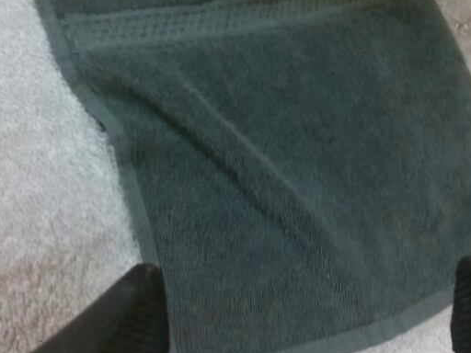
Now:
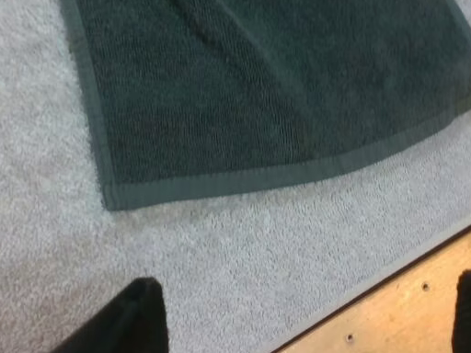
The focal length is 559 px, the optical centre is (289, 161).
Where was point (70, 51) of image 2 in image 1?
[134, 240]
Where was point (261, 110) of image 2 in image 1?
[320, 277]
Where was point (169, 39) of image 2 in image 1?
[229, 214]
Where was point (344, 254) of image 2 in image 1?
out of view
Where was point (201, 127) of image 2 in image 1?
[262, 303]
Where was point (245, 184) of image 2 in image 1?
out of view
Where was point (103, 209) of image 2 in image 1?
out of view
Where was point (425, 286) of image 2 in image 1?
out of view
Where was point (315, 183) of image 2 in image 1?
[375, 345]
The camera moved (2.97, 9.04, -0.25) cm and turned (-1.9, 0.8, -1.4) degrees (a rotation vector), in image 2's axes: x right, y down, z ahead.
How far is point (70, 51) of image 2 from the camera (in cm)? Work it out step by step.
Match in image 1: (134, 240)
Lens distortion: small
Without the rotation = (134, 240) rotated by (1.9, -0.8, 1.4) degrees = (125, 218)
Parallax in y = 218 - 51 = 167 px
Pixels from centre = 218 - 161 = 57 px
Depth = (focal length * move down - pixels from centre * move ahead) / parallax = (559 * 9.04 - 57 * (-0.25)) / 167 = (5053.36 - (-14.25)) / 167 = 5067.61 / 167 = 30.3 cm
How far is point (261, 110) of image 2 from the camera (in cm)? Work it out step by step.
Match in image 1: (320, 277)
Lens distortion: small
Without the rotation = (320, 277) rotated by (1.9, -0.8, 1.4) degrees = (309, 258)
Parallax in y = 258 - 110 = 148 px
Pixels from centre = 258 - 161 = 97 px
Depth = (focal length * move down - pixels from centre * move ahead) / parallax = (559 * 9.04 - 97 * (-0.25)) / 148 = (5053.36 - (-24.25)) / 148 = 5077.61 / 148 = 34.3 cm
